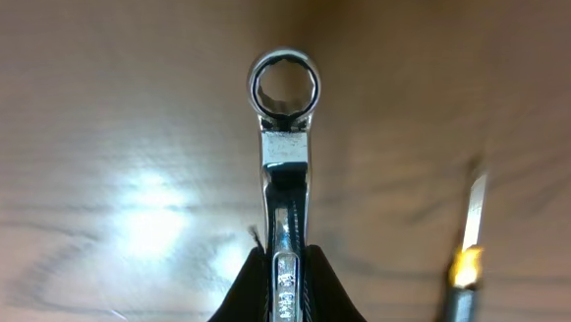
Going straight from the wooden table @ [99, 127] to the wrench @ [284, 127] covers 11.8 centimeters.
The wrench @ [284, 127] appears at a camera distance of 7.4 centimeters.
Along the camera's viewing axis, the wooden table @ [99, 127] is 15.2 centimeters out.
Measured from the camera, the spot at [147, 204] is 16.7 centimeters away.
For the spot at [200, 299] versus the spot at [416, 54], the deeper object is the spot at [200, 299].
